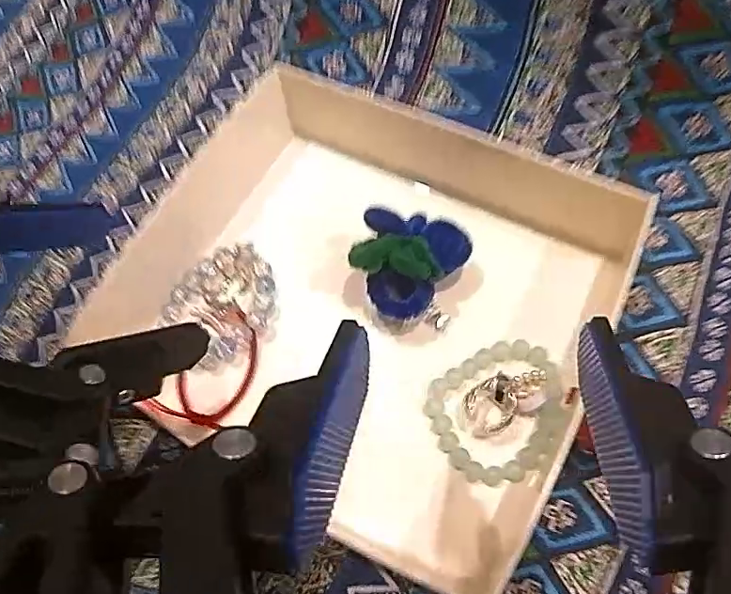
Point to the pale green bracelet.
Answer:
(496, 421)

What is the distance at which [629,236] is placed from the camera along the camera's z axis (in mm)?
244

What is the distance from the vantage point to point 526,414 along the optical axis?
24.2cm

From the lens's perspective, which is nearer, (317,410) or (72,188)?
(317,410)

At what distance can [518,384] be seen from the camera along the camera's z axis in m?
0.248

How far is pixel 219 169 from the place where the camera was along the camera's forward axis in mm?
282

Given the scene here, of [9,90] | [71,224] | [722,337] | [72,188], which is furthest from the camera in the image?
[9,90]

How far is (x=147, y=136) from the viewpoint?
345 millimetres

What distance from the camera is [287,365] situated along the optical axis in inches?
10.55

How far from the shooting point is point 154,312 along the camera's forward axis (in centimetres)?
28.2

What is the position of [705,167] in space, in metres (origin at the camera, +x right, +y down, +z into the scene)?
(0.182, -0.065, 0.267)

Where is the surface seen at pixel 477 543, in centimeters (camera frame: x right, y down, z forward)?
(4.2, 10.4, 22.3)

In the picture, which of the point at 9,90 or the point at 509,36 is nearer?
the point at 509,36

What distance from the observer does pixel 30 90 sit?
0.380 m

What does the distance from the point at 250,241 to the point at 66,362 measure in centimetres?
16.4

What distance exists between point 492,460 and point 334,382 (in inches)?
6.07

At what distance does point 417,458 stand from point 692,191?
19.9 centimetres

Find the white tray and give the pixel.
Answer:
(621, 247)

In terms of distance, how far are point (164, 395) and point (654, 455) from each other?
0.240m
